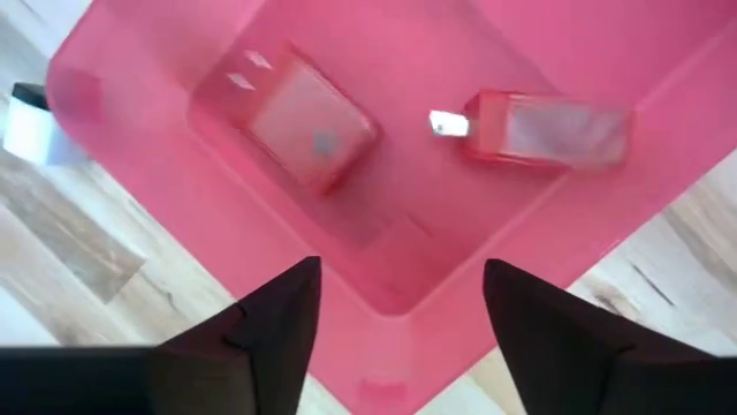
How far away does pixel (435, 193) sit from the point where this was shot in mm? Roughly is fine. Digits only. 189
Which is the far one, pixel (673, 146) or pixel (222, 68)? pixel (222, 68)
Along the viewing direction, how far away is pixel (253, 70) in mm? Roughly is fine. Digits only. 192
How much distance lies between pixel (286, 66) and pixel (73, 57), point to point in mm? Roughly is fine. Digits only. 77
Pixel (253, 70) from pixel (547, 171), distance in mm? Roughly is fine. Digits only. 156
What's the depth of pixel (73, 57) in this frame in mm? Roughly is fine. Digits only. 133
What's the spatial distance between pixel (435, 193) and pixel (222, 68) in mm? Roughly is fine. Digits only. 128
